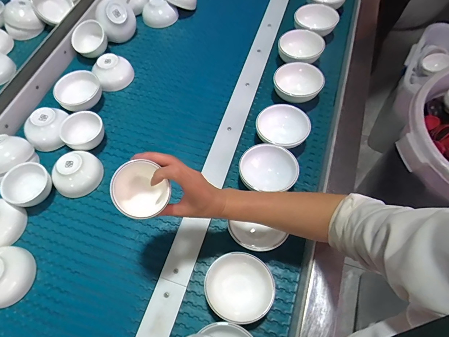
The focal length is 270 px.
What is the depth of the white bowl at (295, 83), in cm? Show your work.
Endpoints: (273, 82), (324, 82)
True size ≈ 12.8 cm
Size in pixels = 324 - 273 = 51 px
Depth = focal length × true size / size in pixels = 270 × 12.8 / 51 = 67.8 cm
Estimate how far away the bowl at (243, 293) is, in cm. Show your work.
Endpoints: (239, 251), (239, 324)
True size ≈ 13.0 cm
Size in pixels = 324 - 251 = 73 px
Depth = focal length × true size / size in pixels = 270 × 13.0 / 73 = 48.1 cm
